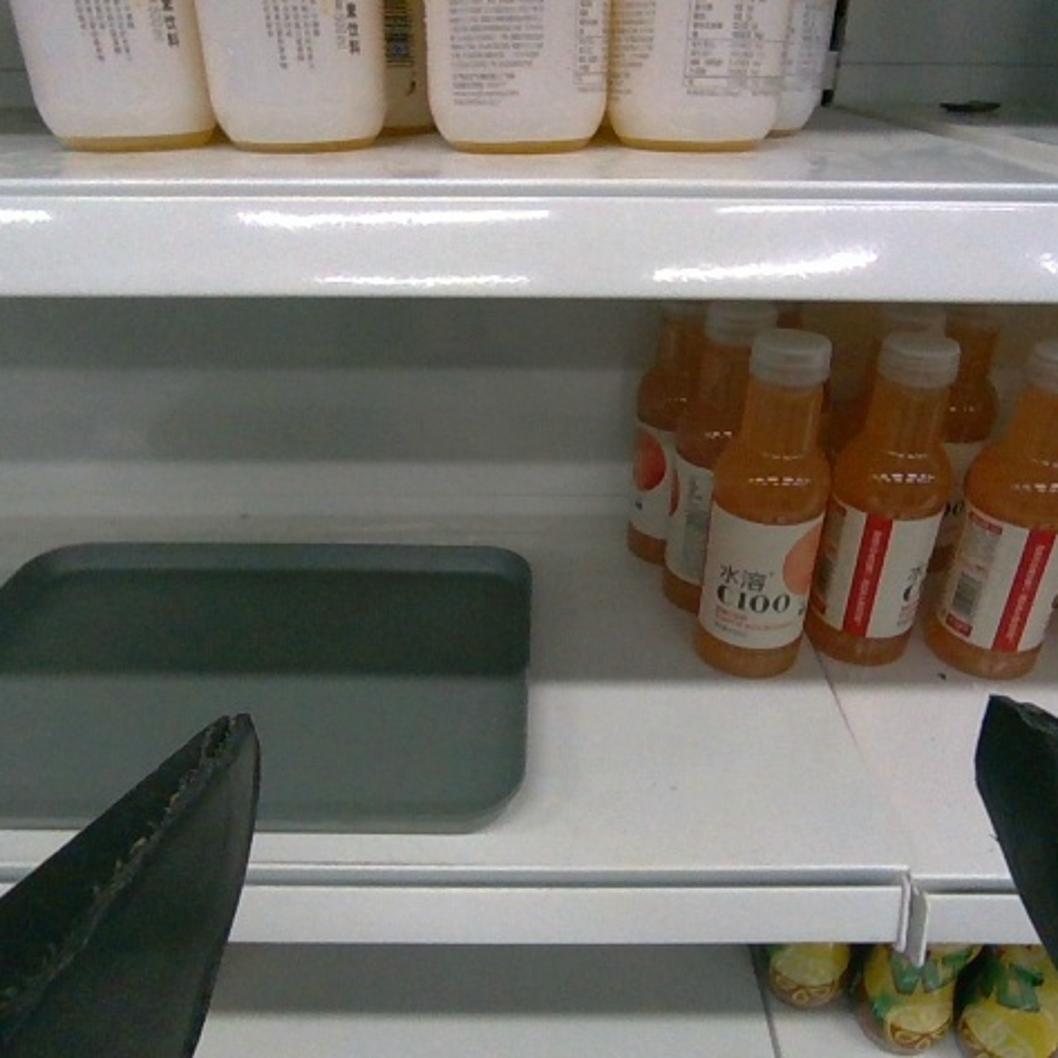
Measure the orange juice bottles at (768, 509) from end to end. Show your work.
Actual span ≈ 19.8 cm
Edge pixels: (745, 677), (793, 329)
Span in the image = √((793 - 745)² + (677 - 329)²) = 351 px
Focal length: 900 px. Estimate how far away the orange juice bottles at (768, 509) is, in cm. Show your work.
Depth = focal length × actual span / span in the image = 900 × 19.8 / 351 = 50.8 cm
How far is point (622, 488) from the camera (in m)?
0.680
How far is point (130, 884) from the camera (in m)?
0.073
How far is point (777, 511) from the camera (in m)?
0.472
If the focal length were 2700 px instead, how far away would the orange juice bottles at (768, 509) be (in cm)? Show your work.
Depth = focal length × actual span / span in the image = 2700 × 19.8 / 351 = 152.3 cm
